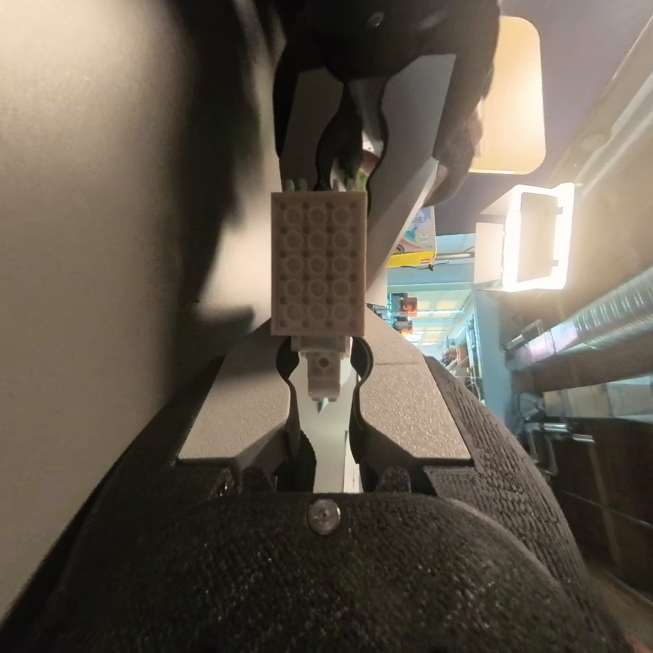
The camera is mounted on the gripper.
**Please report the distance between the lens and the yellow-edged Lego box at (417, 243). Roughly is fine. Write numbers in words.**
Forty-eight centimetres

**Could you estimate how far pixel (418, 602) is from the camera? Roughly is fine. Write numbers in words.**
Four centimetres

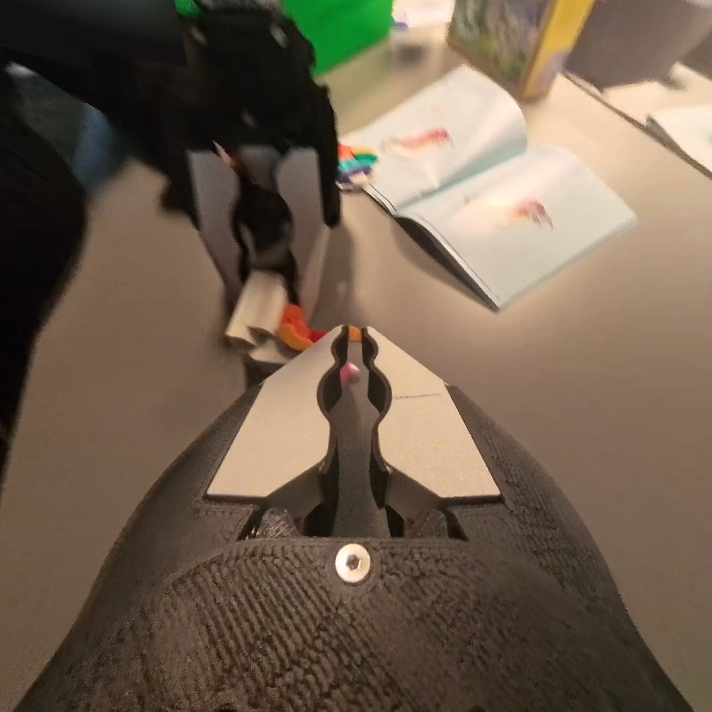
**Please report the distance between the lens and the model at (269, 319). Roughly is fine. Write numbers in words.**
Seventeen centimetres

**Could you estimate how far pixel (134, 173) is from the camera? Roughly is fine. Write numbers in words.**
Twenty-eight centimetres

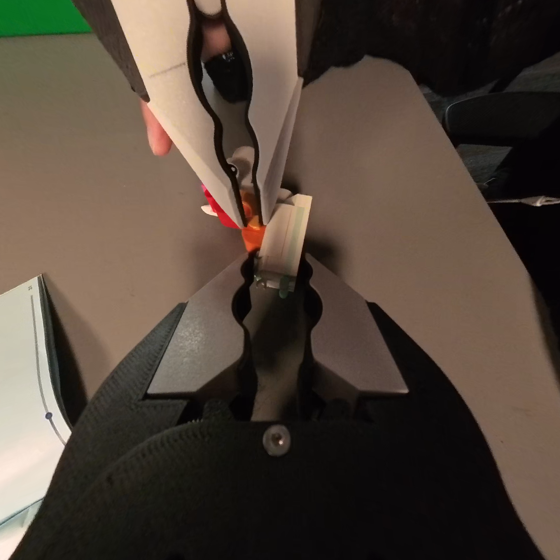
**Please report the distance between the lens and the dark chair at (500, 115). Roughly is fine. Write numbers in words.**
Thirty-three centimetres

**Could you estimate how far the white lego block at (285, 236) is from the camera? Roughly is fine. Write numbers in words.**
Twelve centimetres

